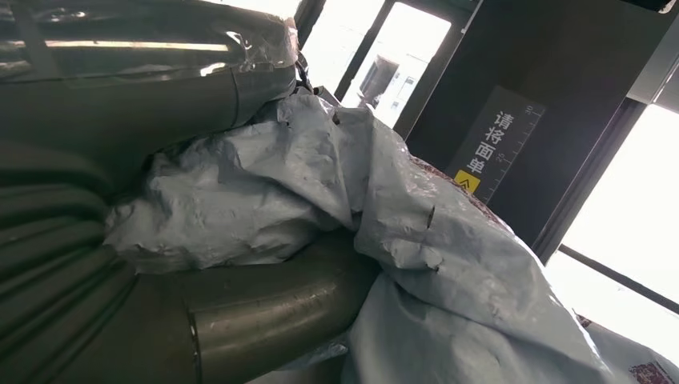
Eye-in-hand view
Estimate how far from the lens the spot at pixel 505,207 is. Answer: around 0.331 m
